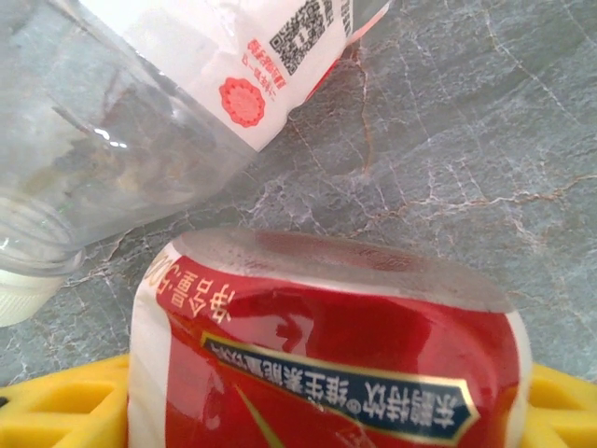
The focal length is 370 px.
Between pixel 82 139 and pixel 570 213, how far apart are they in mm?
122

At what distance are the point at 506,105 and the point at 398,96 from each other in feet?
0.101

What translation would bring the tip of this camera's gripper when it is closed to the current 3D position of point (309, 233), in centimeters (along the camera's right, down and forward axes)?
(0.2, -3.1, 1.9)

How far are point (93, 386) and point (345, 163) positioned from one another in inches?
3.28

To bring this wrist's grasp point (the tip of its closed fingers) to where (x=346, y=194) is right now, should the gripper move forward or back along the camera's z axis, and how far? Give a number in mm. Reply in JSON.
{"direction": "forward", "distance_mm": 18}

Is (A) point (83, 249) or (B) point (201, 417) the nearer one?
(B) point (201, 417)

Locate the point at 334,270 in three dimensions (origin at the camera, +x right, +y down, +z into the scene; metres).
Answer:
(0.006, 0.008, 0.063)

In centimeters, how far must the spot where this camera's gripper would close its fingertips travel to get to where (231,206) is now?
5.1

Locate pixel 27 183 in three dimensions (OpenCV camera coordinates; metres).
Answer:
(-0.056, -0.008, 0.074)

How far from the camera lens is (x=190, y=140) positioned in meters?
0.064

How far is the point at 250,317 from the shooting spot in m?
0.055

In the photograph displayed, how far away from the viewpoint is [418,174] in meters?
0.108

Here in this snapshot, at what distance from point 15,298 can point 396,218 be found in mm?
99

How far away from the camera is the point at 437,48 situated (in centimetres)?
10.7

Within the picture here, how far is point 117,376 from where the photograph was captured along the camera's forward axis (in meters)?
0.070

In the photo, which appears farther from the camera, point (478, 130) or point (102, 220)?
point (478, 130)

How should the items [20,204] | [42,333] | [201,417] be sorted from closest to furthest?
[201,417] < [20,204] < [42,333]

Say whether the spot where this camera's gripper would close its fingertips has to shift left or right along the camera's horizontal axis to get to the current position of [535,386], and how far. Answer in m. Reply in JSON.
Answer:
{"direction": "right", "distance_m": 0.043}

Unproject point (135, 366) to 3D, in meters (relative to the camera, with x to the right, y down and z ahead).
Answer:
(-0.029, 0.025, 0.062)

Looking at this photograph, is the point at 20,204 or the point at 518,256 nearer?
the point at 20,204

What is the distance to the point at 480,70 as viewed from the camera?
0.346 ft

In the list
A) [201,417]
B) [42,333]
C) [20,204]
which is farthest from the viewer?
[42,333]

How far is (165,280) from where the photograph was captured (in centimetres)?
6.3

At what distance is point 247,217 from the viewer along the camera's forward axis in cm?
11.5

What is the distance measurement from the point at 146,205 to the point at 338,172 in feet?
0.187

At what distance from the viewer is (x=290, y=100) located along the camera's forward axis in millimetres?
77

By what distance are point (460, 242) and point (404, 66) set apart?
0.055 metres
